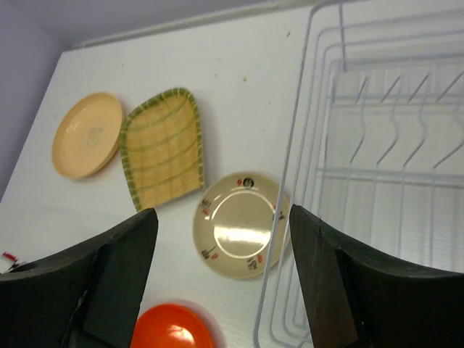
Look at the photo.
In this image, is the small beige plate at pixel (234,215) narrower than 0.3 meters? Return a boolean.
Answer:
True
In this picture, how far from the camera is the small beige plate at pixel (234,215)? No need to be exact.
Answer:
0.43 meters
Estimate how far from the lens the glossy orange-red plate at pixel (170,325) is. No need to be exact.
Answer:
0.41 meters
